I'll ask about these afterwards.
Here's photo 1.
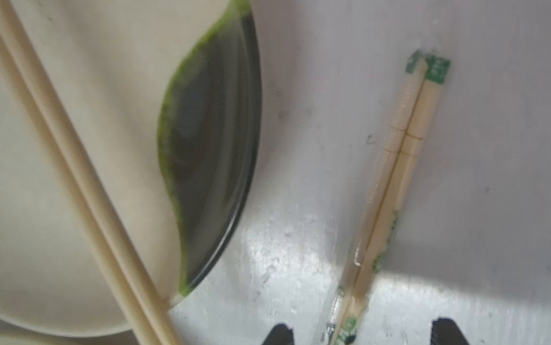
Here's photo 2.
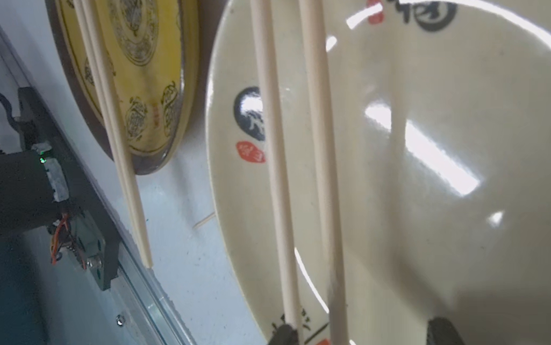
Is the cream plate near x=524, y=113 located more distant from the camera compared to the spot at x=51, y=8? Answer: Nope
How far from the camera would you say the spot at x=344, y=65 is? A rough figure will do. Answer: I'd say 9 cm.
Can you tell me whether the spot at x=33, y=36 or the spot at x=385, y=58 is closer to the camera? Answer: The spot at x=385, y=58, it seems.
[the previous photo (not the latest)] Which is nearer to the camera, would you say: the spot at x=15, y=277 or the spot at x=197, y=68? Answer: It's the spot at x=197, y=68.
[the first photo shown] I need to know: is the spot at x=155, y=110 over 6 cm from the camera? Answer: Yep
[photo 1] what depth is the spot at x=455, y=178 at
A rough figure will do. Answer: 10 cm.
